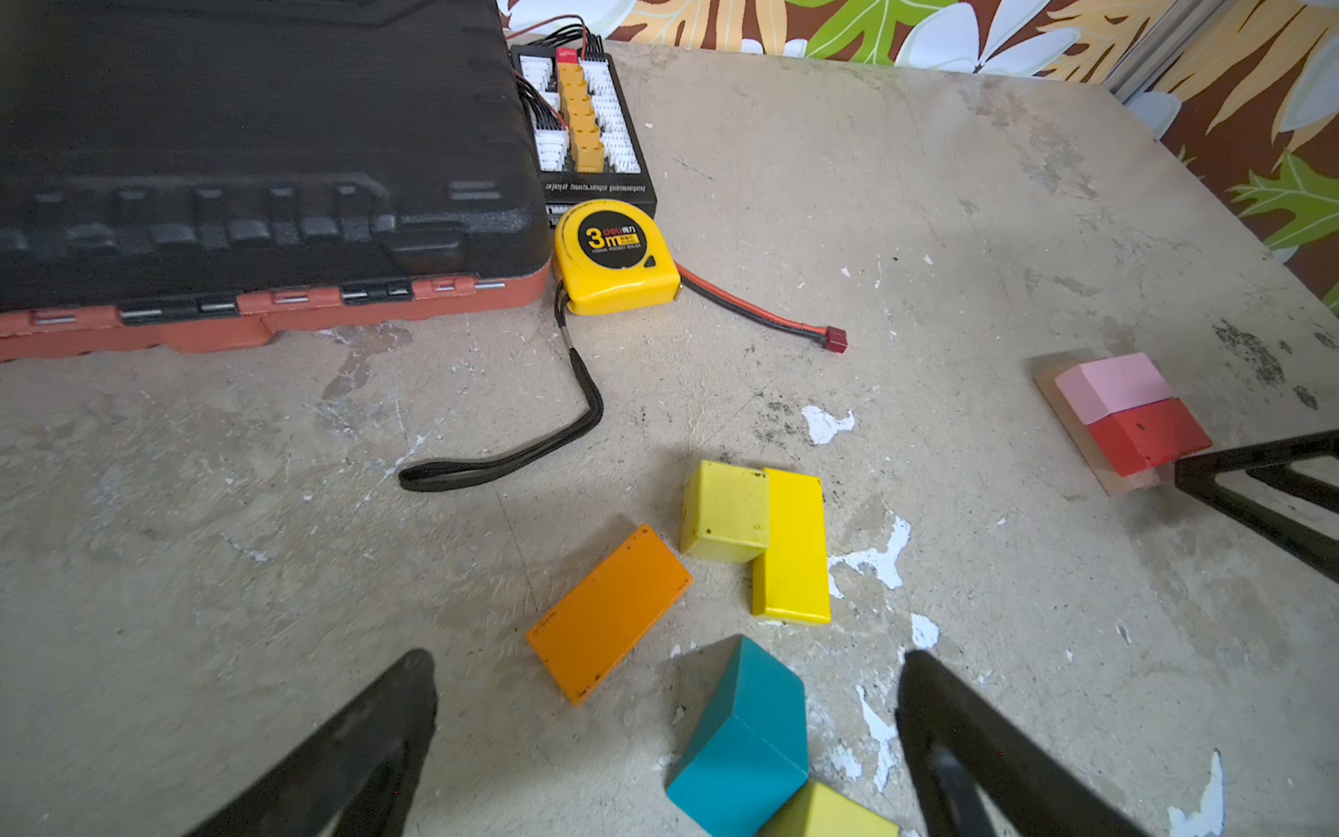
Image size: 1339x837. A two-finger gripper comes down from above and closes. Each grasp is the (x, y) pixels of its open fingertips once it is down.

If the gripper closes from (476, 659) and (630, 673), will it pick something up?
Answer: No

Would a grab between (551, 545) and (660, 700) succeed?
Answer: Yes

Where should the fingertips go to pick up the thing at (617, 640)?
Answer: [[570, 557], [656, 668]]

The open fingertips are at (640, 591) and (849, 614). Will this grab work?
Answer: No

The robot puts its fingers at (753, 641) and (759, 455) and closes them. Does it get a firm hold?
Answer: Yes

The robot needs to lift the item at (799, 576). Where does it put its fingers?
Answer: [[696, 454], [823, 650]]

